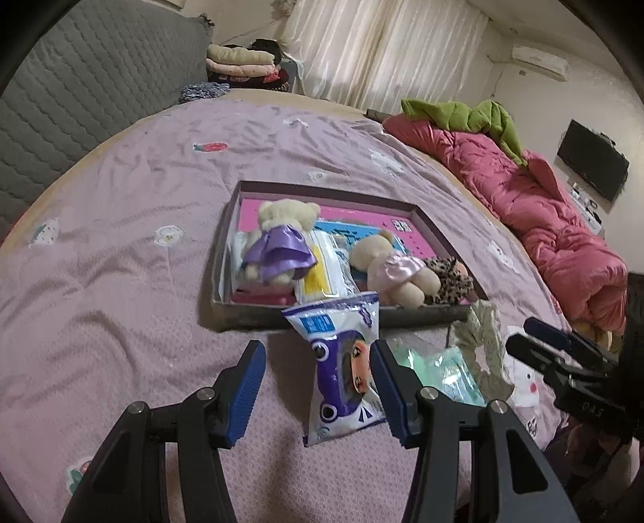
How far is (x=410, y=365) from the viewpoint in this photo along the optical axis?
17.3 centimetres

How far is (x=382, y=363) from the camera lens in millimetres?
95

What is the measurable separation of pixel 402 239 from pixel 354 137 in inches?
19.70

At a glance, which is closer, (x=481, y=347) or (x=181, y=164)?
(x=481, y=347)

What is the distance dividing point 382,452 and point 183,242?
0.920ft

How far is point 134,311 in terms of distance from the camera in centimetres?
16.7

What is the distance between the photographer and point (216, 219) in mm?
291

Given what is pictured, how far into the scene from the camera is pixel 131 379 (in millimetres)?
126

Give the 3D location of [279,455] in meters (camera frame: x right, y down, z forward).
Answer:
(-0.029, 0.130, 0.128)

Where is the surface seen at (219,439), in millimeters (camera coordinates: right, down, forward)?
(-31, 53, 56)

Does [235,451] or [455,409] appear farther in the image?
[235,451]

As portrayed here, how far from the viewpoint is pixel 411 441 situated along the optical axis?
0.059 meters

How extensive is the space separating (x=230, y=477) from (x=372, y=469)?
0.102m

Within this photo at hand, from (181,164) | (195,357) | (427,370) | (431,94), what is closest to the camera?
(195,357)

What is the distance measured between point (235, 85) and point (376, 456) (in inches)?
76.87

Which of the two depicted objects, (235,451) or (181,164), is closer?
(235,451)

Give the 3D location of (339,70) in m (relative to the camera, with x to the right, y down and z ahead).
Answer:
(0.198, -2.092, 2.101)

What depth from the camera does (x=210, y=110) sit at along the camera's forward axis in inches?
25.00

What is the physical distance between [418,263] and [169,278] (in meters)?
0.241

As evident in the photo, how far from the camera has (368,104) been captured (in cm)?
240.1

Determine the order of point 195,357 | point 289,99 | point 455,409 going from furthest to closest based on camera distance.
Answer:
point 289,99 → point 195,357 → point 455,409

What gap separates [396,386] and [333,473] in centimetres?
11.3

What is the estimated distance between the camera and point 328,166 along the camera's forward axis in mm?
472
